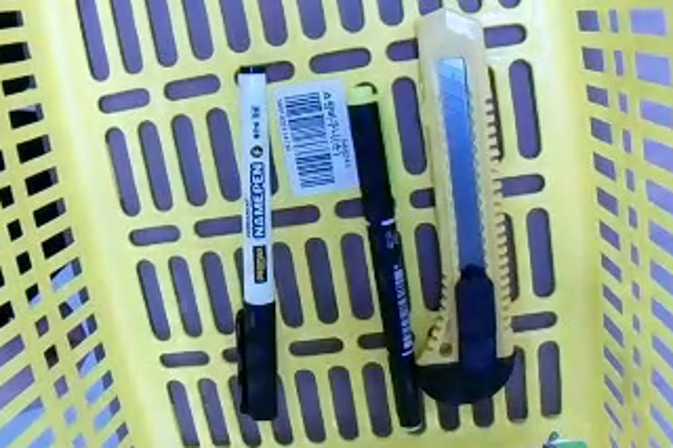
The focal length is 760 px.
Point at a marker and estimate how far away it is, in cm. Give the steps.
Pixel: (257, 362)
Opposite edges: (247, 68), (258, 419)
Apparent size = sqrt((258 - 247)^2 + (419 - 68)^2) = 351 px
Real size ≈ 13.8 cm
Distance from the camera = focal length * real size / apparent size = 760 * 13.8 / 351 = 29.9 cm
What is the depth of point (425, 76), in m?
0.259
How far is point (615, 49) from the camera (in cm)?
21.4
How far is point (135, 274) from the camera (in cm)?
31.1
